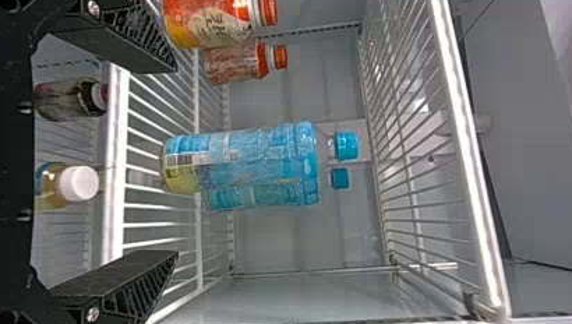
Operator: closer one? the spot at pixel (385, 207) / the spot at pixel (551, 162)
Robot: Going with the spot at pixel (551, 162).
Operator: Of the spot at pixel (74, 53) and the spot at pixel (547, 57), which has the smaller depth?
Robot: Looks like the spot at pixel (547, 57).
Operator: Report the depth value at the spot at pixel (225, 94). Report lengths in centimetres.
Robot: The camera is 60.4 cm from the spot at pixel (225, 94).
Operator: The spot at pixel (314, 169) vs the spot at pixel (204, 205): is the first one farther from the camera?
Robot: no
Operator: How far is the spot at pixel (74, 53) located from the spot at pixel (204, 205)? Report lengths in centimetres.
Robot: approx 46.7 cm
